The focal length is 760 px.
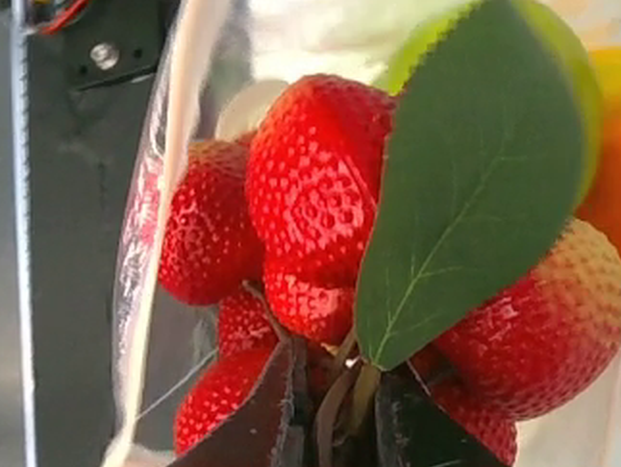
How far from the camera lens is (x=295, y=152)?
0.473 ft

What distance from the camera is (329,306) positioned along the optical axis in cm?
14.4

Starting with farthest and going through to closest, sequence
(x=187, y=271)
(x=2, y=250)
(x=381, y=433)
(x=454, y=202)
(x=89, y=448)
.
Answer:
(x=2, y=250)
(x=89, y=448)
(x=187, y=271)
(x=454, y=202)
(x=381, y=433)

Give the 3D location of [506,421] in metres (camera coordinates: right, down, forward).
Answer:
(0.042, 0.040, 0.156)

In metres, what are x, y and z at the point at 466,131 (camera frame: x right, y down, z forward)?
(0.029, -0.019, 0.140)

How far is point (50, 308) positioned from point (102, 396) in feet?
0.215

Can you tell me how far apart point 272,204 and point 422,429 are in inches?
2.50

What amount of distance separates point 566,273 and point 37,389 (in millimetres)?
381

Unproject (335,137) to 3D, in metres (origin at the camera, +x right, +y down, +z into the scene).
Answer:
(0.005, -0.018, 0.142)

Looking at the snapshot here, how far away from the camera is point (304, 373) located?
12.5cm

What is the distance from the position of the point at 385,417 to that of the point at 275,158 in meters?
0.063

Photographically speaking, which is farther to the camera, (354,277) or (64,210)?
(64,210)

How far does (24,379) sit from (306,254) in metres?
0.369

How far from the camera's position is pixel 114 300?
1.415ft

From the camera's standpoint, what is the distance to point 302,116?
0.145m

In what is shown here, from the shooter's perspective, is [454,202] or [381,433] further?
[454,202]

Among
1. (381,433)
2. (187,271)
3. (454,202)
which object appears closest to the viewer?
(381,433)

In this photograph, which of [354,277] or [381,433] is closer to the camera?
[381,433]

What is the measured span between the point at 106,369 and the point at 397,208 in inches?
13.15

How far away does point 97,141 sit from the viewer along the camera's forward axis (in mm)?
455

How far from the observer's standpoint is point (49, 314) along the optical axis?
0.455 m

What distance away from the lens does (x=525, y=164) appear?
143mm

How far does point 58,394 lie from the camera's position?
44.4cm
